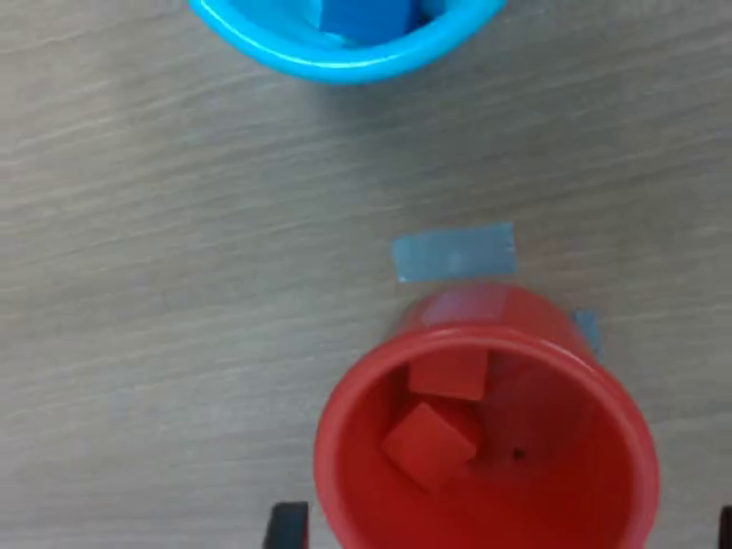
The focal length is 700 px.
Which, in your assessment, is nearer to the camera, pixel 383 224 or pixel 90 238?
pixel 383 224

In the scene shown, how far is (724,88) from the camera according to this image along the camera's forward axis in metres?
0.223

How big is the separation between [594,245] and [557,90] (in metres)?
0.054

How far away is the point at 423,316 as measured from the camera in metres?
0.217

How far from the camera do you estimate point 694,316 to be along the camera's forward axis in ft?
0.804

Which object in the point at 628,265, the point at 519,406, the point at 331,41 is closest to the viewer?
the point at 331,41

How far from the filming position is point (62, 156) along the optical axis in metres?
0.273

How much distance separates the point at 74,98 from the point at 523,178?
169 millimetres

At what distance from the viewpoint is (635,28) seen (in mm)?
222

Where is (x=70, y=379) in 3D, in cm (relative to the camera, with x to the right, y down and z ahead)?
(-12.7, 4.4, 30.4)

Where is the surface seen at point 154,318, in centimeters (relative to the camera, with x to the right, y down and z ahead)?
(-8.6, 1.7, 28.7)

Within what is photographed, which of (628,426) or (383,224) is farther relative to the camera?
(383,224)

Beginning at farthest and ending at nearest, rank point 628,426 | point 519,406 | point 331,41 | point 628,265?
point 519,406 > point 628,265 > point 331,41 > point 628,426

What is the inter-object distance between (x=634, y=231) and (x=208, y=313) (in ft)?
0.535

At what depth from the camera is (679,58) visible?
0.223 metres

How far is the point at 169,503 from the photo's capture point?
31.3 centimetres

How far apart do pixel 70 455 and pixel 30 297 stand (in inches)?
2.94

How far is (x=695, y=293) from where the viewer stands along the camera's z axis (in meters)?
0.243

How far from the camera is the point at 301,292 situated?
271 mm

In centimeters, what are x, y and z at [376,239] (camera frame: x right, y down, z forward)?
(0.4, -1.4, 25.9)

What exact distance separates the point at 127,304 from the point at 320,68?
16.0 cm

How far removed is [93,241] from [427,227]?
13.5 centimetres

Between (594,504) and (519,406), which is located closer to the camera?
(594,504)
